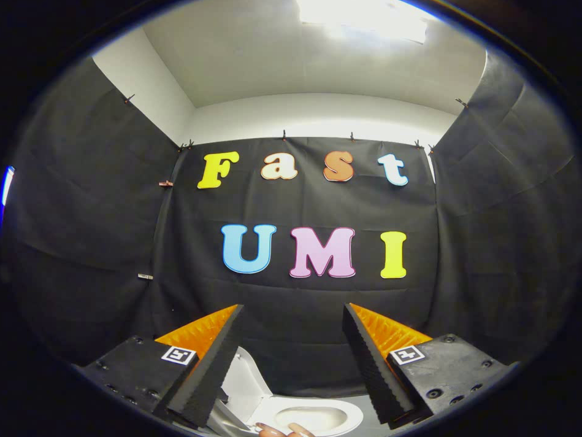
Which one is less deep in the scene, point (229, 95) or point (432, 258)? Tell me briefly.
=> That's point (432, 258).
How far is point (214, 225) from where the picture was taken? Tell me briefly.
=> Around 110.2 cm.
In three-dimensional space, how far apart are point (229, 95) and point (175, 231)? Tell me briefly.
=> That's roughly 230.2 cm.
